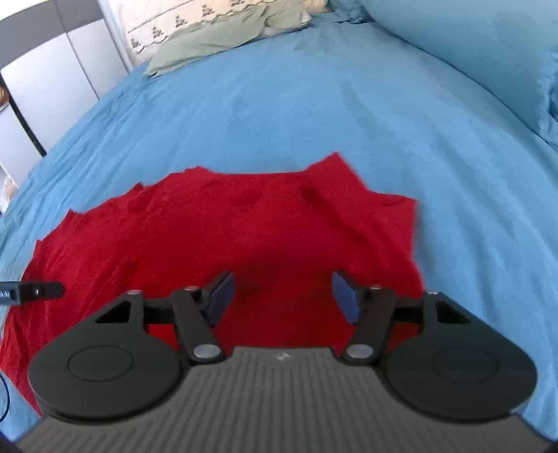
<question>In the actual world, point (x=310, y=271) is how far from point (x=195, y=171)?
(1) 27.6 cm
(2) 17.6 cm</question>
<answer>2</answer>
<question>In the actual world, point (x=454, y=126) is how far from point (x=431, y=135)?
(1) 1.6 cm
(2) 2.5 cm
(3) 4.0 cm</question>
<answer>3</answer>
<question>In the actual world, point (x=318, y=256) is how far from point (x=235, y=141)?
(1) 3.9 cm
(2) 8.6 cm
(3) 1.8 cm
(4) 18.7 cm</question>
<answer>4</answer>
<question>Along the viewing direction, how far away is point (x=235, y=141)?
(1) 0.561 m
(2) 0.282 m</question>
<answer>2</answer>
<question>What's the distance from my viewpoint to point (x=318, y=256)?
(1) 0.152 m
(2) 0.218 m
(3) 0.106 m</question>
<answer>1</answer>
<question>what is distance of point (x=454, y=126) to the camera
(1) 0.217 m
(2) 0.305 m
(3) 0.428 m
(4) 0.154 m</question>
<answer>1</answer>
